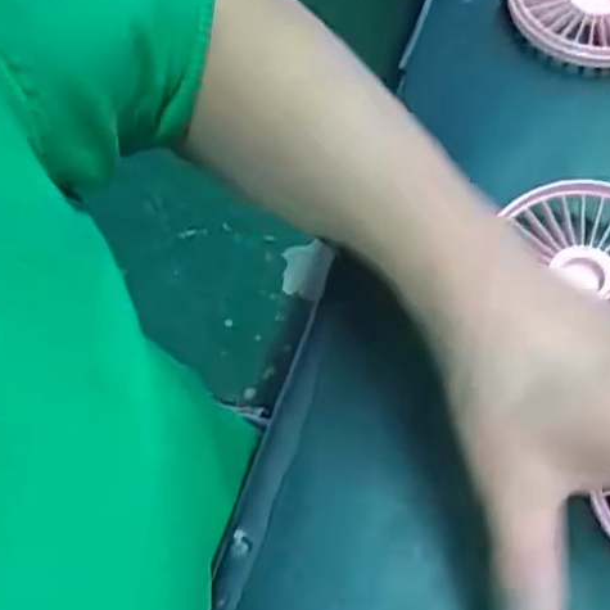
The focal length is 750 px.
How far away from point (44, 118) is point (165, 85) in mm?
72

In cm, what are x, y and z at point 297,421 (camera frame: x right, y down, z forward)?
(-0.3, 5.1, 31.6)

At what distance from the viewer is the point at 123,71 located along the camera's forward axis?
0.251 m

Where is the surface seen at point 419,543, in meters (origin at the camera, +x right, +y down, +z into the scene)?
(0.049, 0.103, 0.308)

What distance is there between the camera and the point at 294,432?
31.5 centimetres

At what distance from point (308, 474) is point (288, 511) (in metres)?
0.018

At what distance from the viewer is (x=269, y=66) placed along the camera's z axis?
31.0 centimetres

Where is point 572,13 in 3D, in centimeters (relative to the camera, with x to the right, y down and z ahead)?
(13.6, -14.3, 39.7)

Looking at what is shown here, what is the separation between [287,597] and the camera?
289 mm

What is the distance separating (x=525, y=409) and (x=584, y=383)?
0.019 m

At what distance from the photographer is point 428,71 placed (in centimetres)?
41.4

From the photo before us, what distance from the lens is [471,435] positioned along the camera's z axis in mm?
234

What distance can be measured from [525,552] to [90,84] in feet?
0.631

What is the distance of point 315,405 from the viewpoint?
0.320 m

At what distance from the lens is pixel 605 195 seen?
1.107 ft

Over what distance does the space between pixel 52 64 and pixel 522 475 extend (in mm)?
179

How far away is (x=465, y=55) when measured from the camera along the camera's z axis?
0.414m
